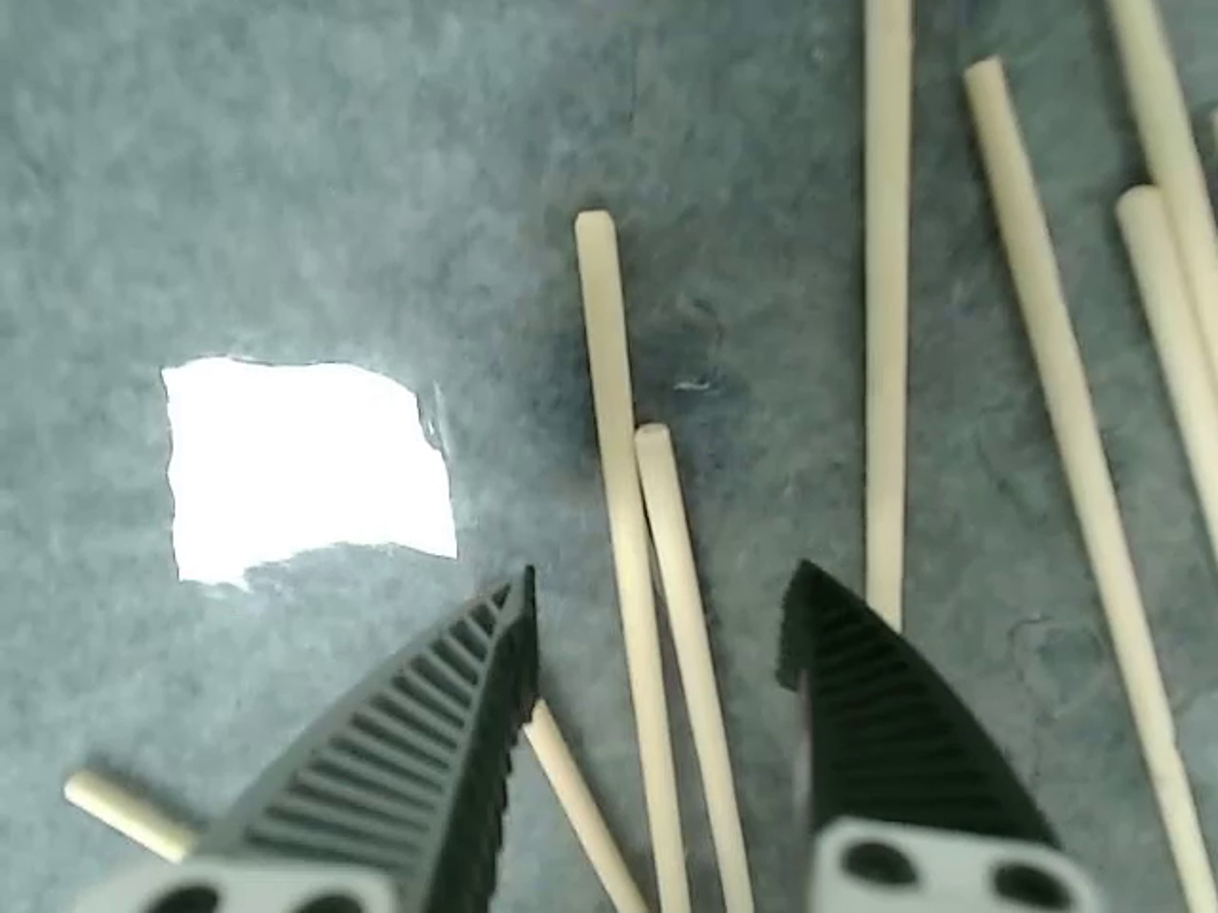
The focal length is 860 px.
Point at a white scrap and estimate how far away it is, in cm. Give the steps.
Pixel: (303, 466)
Opposite edges: (168, 477), (445, 458)
Size in the image = √((445 - 168)² + (477 - 458)²) = 278 px
Actual size ≈ 4.4 cm
Depth = focal length · actual size / size in the image = 860 · 4.4 / 278 = 13.6 cm
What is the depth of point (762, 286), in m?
0.121
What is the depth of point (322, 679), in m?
0.156
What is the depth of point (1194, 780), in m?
0.159
